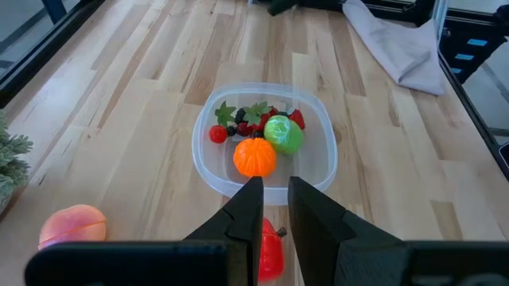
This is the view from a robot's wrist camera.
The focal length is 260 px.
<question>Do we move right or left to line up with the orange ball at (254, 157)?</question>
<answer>Left</answer>
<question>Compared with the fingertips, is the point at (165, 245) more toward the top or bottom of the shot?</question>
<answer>Bottom</answer>
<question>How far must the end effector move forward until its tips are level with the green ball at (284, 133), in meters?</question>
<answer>0.208 m</answer>
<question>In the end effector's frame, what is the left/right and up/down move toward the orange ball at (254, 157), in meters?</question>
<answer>0.013 m left, then 0.062 m down</answer>
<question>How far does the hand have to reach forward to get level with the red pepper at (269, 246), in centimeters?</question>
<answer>10.0 cm</answer>
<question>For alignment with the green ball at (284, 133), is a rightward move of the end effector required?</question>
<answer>Yes</answer>
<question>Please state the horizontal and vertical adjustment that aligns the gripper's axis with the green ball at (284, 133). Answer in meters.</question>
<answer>0.023 m right, then 0.038 m down</answer>
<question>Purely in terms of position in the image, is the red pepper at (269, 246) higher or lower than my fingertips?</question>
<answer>Lower</answer>
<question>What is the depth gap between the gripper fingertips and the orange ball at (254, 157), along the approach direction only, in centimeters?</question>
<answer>18.5 cm</answer>
